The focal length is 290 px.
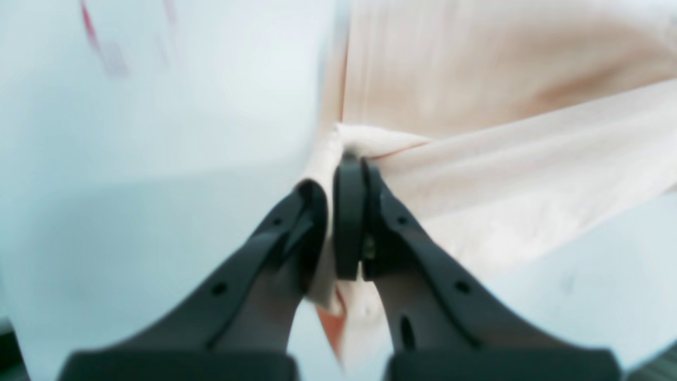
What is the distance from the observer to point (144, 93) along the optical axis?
274 millimetres

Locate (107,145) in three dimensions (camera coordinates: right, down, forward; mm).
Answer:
(-228, -46, 274)

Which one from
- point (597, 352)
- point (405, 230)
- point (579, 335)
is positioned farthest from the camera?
point (579, 335)

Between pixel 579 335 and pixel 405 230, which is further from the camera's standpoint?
pixel 579 335

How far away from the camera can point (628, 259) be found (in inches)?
10.31

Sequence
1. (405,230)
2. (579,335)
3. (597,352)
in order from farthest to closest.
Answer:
(579,335) > (405,230) > (597,352)

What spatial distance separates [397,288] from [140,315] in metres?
0.288

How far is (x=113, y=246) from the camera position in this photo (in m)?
0.270

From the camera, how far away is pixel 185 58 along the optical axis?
10.74 inches

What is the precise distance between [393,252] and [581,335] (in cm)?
29.0

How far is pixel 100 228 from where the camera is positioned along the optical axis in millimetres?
272

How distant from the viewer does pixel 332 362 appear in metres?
0.254

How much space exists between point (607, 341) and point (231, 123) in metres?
0.402

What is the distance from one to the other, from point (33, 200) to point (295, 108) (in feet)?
0.898

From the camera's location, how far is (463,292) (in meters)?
0.062

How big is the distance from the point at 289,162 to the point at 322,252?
0.176 m

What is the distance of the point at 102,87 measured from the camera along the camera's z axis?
0.276 meters

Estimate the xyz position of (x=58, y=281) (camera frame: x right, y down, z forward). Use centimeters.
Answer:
(-27.5, 8.5, 27.2)

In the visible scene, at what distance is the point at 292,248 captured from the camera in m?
0.083

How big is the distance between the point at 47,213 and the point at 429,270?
0.373 meters

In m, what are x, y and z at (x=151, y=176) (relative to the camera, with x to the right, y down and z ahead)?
(-0.183, -0.016, 0.271)

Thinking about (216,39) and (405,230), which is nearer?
(405,230)

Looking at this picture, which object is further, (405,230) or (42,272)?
(42,272)
